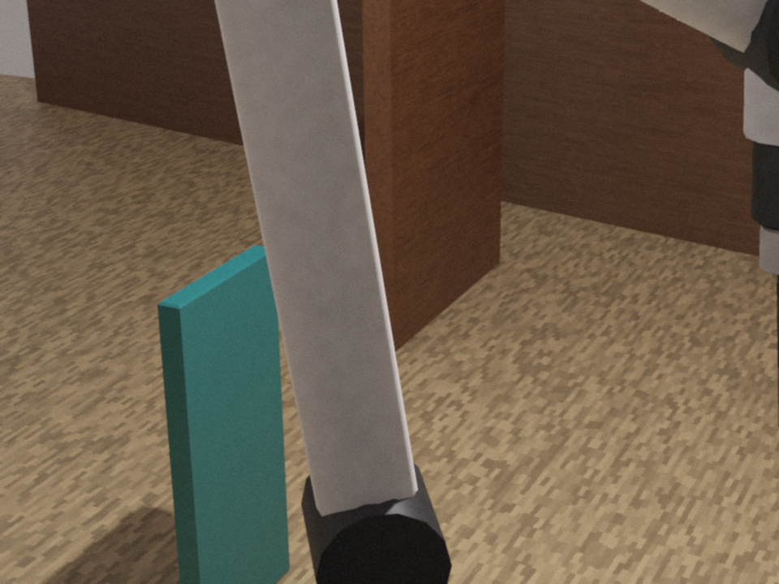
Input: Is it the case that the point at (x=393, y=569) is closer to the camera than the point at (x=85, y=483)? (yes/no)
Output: Yes.
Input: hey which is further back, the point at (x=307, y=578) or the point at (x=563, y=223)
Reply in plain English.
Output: I'd go with the point at (x=563, y=223).
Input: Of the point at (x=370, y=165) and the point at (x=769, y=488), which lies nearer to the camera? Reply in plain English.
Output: That's the point at (x=769, y=488).
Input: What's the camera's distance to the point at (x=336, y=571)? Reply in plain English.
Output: Depth: 0.87 meters.
